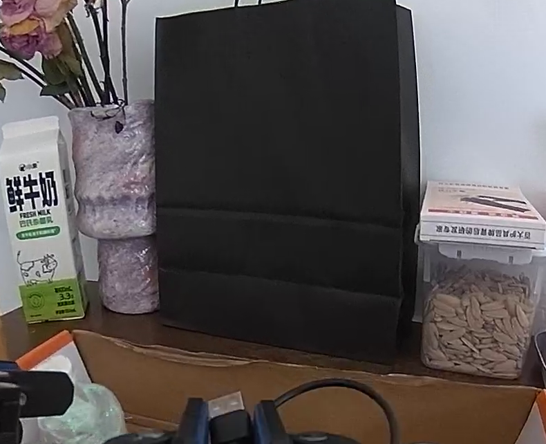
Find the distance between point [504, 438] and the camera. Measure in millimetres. Estimated at 270 millimetres.
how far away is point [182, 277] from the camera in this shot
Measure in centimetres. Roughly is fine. Looks like 53 centimetres.
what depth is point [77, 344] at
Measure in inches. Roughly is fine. The depth is 14 inches.
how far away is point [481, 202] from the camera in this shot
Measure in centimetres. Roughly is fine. It's about 40 centimetres away.
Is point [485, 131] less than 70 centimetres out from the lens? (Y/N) Y
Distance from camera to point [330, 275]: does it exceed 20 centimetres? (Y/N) Y
